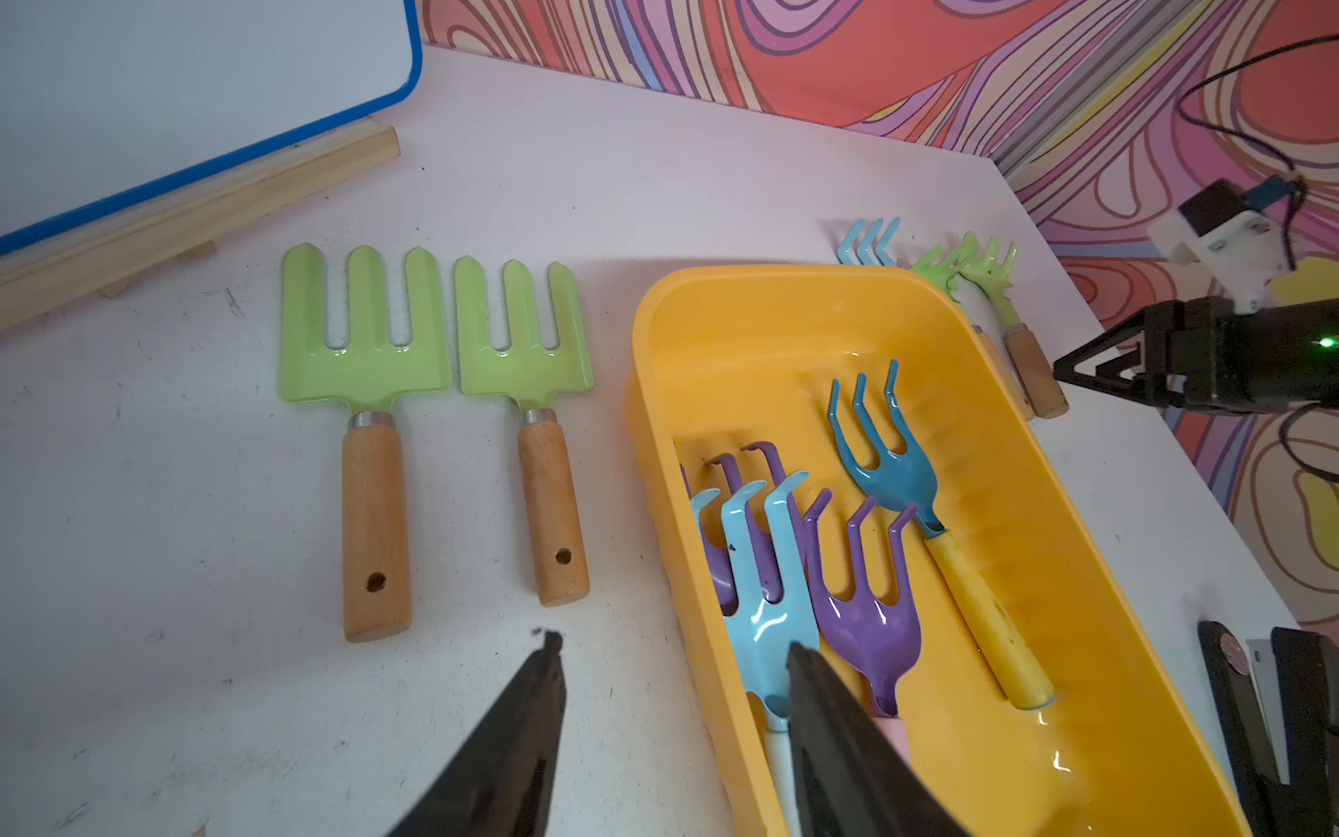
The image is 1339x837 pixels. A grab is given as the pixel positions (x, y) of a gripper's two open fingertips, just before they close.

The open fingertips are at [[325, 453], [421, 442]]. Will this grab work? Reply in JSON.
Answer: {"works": true}

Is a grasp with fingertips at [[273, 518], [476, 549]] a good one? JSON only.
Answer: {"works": true}

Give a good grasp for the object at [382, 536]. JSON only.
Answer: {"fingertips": [[315, 533], [437, 512]]}

